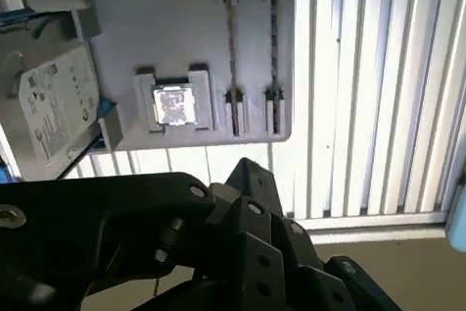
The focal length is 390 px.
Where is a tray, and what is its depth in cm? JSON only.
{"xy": [161, 18], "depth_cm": 31.4}
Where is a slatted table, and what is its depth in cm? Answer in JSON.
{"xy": [366, 77], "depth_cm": 34.6}
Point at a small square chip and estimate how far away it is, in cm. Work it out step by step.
Location: (172, 106)
Opposite edges: (153, 107), (195, 103)
Size in pixels = √((195 - 153)² + (107 - 103)²) = 42 px
True size ≈ 3.8 cm
Distance = focal length × true size / size in pixels = 390 × 3.8 / 42 = 35.3 cm
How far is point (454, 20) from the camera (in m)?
0.322
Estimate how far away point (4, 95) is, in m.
0.217
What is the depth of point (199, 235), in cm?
11.0
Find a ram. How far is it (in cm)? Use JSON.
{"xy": [231, 52], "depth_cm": 32.7}
